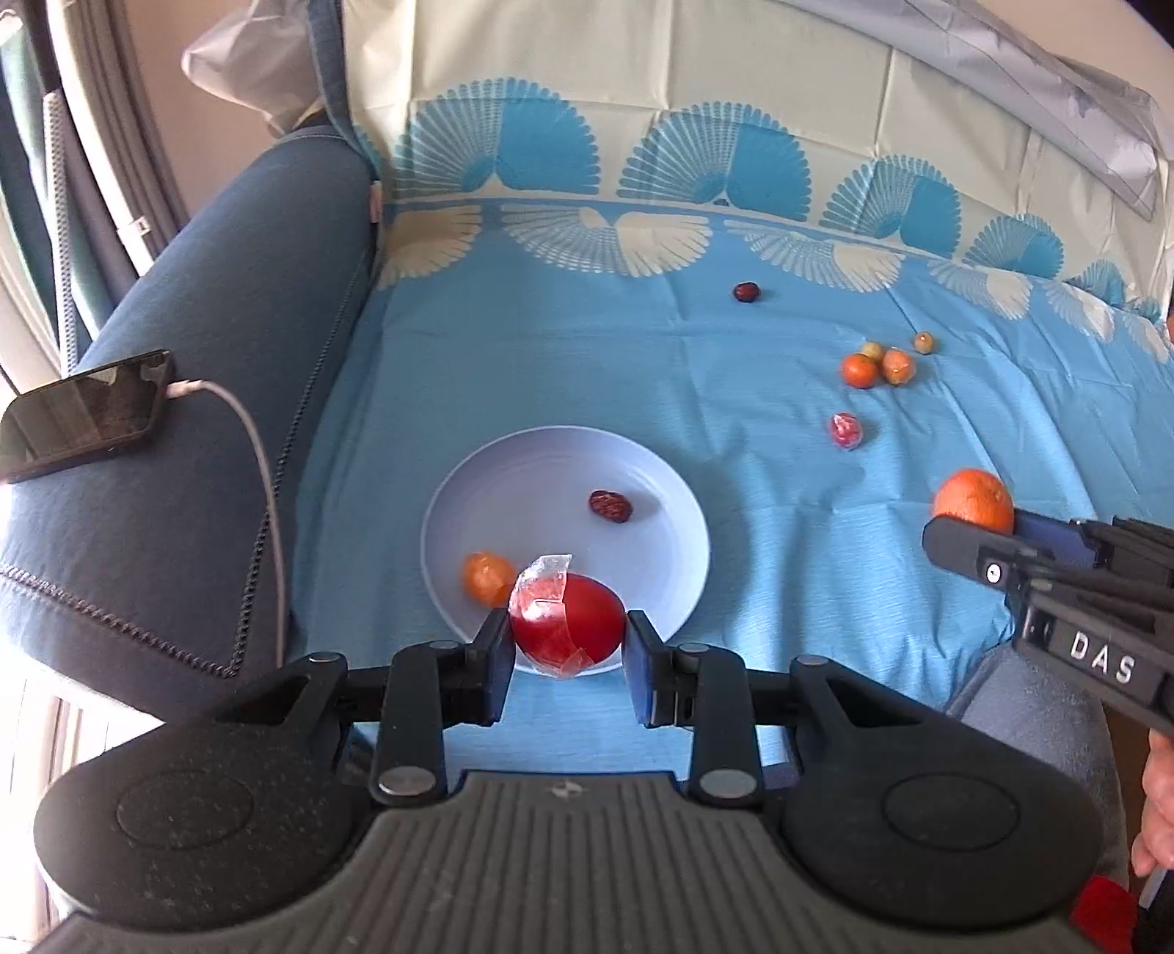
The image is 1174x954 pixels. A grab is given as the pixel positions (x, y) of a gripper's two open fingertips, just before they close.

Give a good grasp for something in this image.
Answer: [[819, 420], [866, 449]]

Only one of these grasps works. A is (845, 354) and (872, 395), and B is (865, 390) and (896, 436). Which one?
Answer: A

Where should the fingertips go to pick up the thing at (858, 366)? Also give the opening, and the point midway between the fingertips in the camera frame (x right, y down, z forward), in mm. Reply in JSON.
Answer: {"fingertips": [[828, 362], [885, 390]], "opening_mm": 68, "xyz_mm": [294, -119, 501]}

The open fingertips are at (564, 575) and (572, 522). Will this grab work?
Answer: No

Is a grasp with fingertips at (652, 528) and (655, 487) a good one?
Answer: No

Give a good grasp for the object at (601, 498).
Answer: [[608, 536], [610, 487]]

